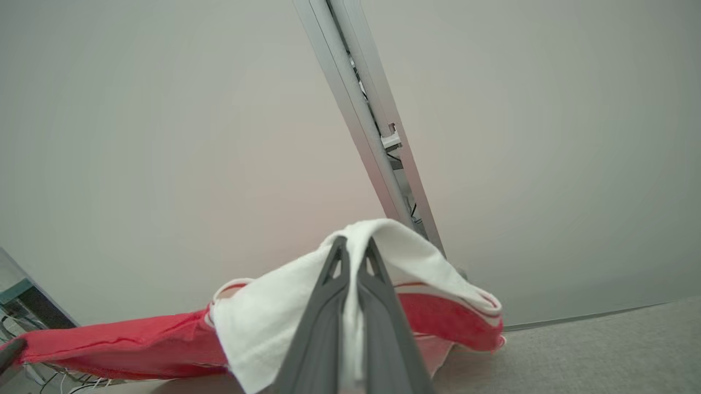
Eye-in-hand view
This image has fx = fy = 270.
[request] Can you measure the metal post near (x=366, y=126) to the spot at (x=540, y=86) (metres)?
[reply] 0.212 m
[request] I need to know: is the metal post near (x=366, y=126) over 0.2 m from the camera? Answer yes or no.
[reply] Yes
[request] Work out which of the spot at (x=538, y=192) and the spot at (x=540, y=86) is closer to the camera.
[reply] The spot at (x=540, y=86)
